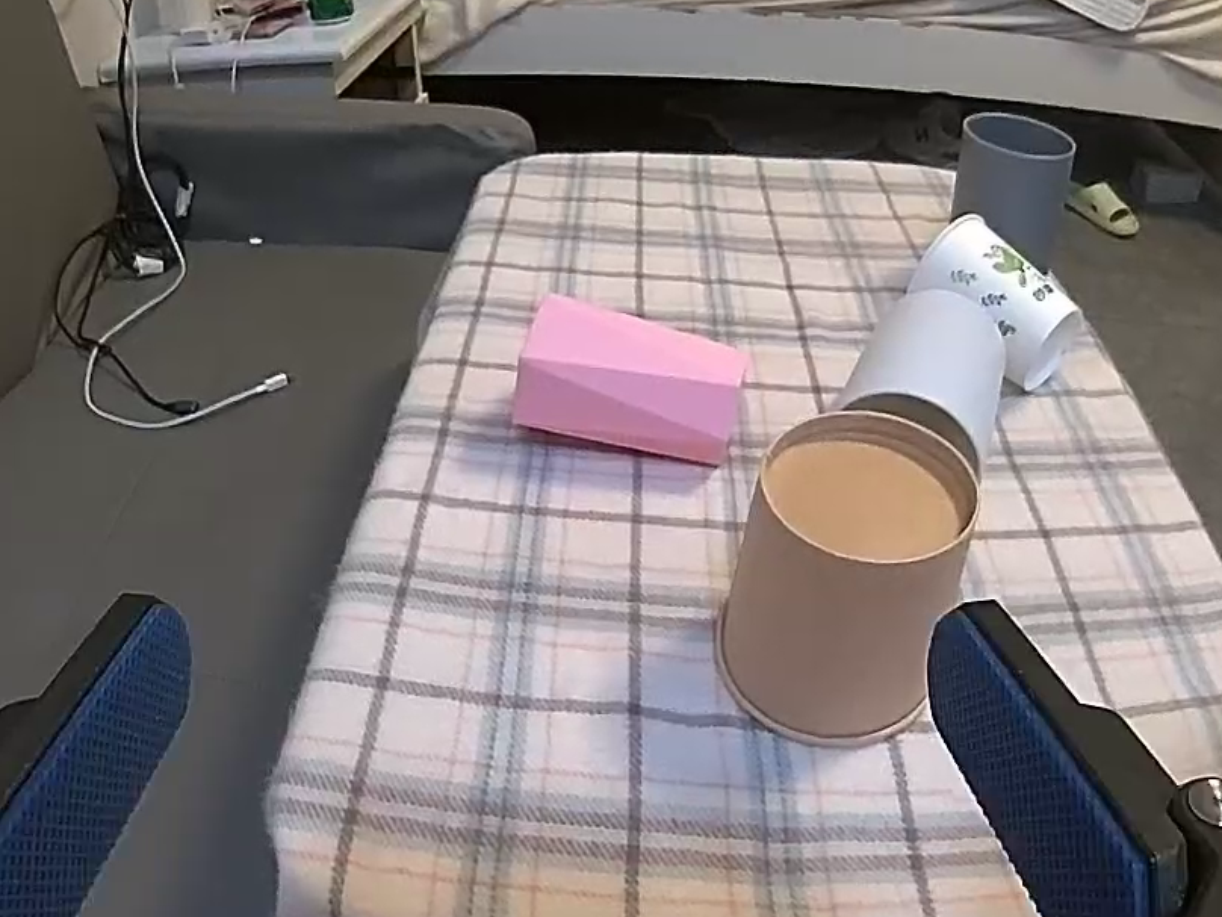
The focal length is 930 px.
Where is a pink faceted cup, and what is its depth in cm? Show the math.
Position in the image: (629, 377)
Opposite edges: (520, 359), (740, 405)
Apparent size = √((740 - 520)² + (405 - 359)²) = 225 px
True size ≈ 9.7 cm
Distance = focal length × true size / apparent size = 930 × 9.7 / 225 = 40.1 cm
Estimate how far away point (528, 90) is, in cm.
202.6
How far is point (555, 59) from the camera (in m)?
1.674
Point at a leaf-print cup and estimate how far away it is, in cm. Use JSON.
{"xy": [1000, 294], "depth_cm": 44.0}
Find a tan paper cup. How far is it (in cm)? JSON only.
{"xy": [841, 574], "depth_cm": 26.0}
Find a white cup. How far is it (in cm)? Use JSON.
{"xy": [924, 369], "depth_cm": 36.3}
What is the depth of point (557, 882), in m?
0.257
